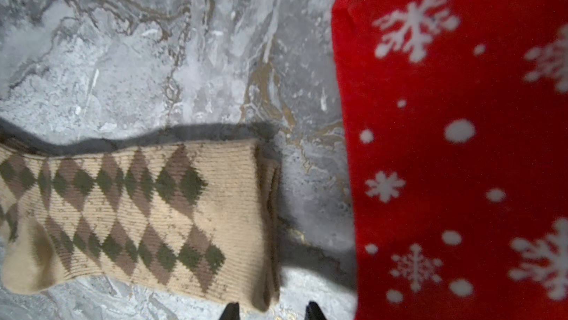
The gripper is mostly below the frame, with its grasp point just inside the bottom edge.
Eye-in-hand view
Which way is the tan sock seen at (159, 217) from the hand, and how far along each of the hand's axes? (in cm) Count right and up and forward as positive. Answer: -6, 2, 4
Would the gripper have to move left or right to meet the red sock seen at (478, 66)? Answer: right
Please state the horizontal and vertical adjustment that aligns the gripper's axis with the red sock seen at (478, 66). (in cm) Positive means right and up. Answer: 6, 9
